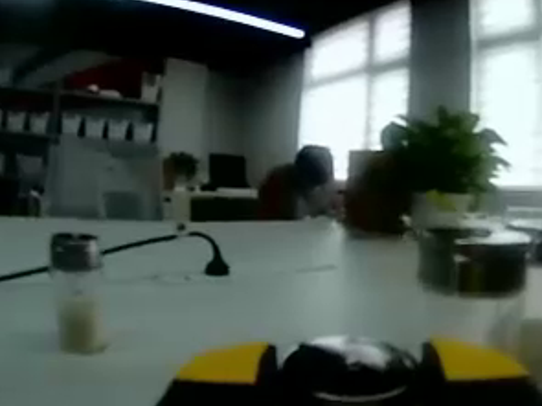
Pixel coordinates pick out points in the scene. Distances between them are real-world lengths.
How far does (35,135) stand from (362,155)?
4.56 m

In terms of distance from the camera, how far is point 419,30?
3.05 meters

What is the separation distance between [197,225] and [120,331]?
0.81m

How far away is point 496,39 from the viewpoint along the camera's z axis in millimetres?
2334

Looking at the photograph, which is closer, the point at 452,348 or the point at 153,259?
the point at 452,348

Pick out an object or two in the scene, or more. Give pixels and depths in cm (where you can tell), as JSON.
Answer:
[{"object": "black cable", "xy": [30, 269]}, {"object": "lidded jar", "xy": [489, 281], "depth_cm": 14.1}, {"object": "potted plant", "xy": [441, 162], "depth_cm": 93.6}]

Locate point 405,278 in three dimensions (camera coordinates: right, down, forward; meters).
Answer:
(0.205, 0.120, 0.565)

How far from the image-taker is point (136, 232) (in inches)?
34.99

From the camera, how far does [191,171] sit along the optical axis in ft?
10.77

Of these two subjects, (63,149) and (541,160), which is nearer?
(63,149)

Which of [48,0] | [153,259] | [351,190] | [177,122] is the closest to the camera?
[153,259]

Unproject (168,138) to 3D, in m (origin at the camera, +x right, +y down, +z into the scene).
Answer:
(-1.453, -0.860, 5.184)

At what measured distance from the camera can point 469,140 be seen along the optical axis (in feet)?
2.97

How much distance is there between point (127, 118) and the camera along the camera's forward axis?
489.0cm

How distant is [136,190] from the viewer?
4.627ft

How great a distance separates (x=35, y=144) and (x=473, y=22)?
502.0cm

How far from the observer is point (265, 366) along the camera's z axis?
0.350 ft

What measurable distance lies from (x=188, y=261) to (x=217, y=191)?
2.65 m
